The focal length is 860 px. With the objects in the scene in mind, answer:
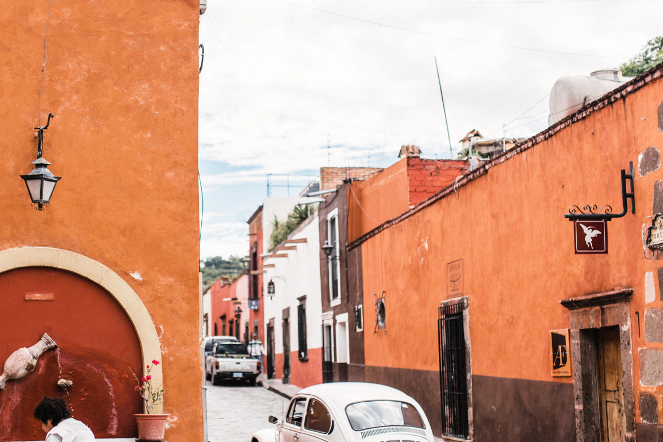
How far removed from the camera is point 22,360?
7.36m

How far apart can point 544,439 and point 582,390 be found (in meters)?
1.28

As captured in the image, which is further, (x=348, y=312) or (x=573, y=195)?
(x=348, y=312)

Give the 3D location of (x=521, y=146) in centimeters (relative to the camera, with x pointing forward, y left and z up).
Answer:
(1252, -270, 106)

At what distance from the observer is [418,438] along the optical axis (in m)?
9.44

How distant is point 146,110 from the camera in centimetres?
809

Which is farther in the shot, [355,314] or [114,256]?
[355,314]

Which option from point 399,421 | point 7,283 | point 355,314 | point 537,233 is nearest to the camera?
point 7,283

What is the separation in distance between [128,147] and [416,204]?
37.4 feet

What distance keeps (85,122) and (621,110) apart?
596 centimetres

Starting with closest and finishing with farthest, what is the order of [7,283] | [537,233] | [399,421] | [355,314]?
[7,283] → [399,421] → [537,233] → [355,314]

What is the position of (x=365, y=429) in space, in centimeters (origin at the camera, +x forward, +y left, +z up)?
(952, -38, -233)

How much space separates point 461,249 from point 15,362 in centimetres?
908

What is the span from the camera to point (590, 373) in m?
10.8

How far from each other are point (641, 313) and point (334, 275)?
15.2 metres

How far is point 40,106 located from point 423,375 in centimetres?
1069

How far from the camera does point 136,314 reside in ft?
25.4

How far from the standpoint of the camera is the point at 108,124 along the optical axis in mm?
7961

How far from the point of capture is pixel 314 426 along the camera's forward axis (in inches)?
396

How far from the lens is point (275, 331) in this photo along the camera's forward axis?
3368 cm

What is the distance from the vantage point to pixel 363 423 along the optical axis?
9.63 m

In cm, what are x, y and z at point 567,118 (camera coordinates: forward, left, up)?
(1122, -299, 130)

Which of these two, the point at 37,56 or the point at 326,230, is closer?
the point at 37,56
